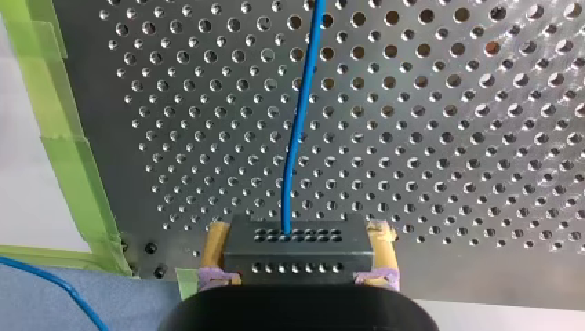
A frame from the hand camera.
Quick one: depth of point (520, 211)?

30.9 cm

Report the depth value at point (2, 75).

31.6 cm

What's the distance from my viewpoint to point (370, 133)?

29.2 cm

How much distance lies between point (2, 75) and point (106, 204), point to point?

12.9 cm

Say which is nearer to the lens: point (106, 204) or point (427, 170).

Point (427, 170)

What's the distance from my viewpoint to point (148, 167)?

34.2 cm

